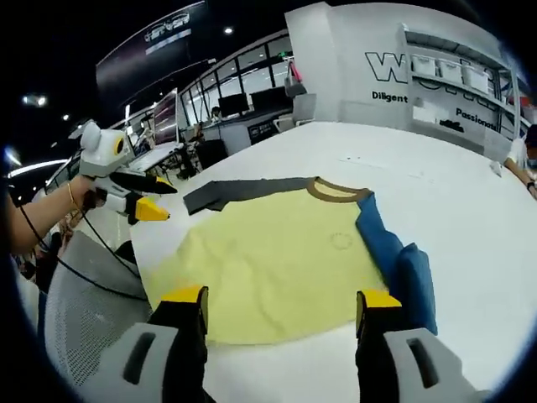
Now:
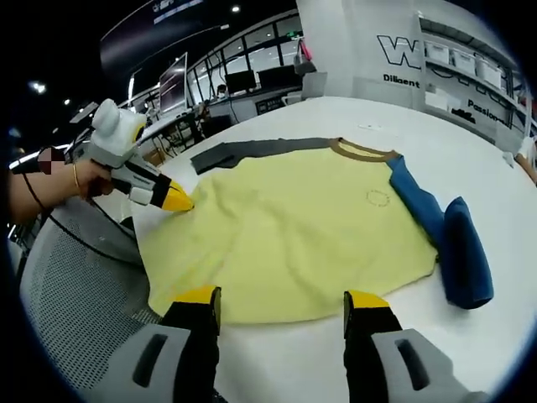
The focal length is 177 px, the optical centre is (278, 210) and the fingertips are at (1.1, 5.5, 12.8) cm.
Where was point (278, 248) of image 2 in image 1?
[251, 291]
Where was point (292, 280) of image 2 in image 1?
[262, 316]
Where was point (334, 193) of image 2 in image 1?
[302, 239]
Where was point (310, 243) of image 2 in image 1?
[277, 288]
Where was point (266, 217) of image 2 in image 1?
[242, 266]
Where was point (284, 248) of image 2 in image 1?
[256, 292]
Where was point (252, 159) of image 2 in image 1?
[235, 204]
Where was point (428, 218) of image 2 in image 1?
[385, 261]
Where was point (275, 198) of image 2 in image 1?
[252, 245]
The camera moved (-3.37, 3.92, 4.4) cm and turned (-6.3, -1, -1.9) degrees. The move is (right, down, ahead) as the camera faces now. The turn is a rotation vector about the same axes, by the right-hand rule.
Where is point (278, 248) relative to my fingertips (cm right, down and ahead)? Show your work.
Same point in image 1: (251, 291)
Lens distortion: too large to triangulate
Depth ≈ 17.4 cm
Right of the camera = (x - centre x) × depth / focal length = (278 - 278) × 17.4 / 177 = 0.0 cm
Down from the camera = (y - centre y) × depth / focal length = (248 - 210) × 17.4 / 177 = 3.7 cm
Offset = (right, down, depth) - fingertips = (0.0, 3.7, 17.4) - (1.1, 5.5, 12.8) = (-1.1, -1.8, 4.6) cm
Is that point where the fingertips would close? no
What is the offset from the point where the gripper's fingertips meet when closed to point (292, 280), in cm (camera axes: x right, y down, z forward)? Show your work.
Same point in image 1: (262, 316)
Lens distortion: too large to triangulate
Depth ≈ 14.7 cm
Right of the camera ≈ 1.2 cm
Down from the camera ≈ 6.1 cm
Offset = (right, down, depth) - fingertips = (1.2, 6.1, 14.7) - (1.1, 5.5, 12.8) = (0.1, 0.6, 1.9) cm
Is that point where the fingertips would close? no
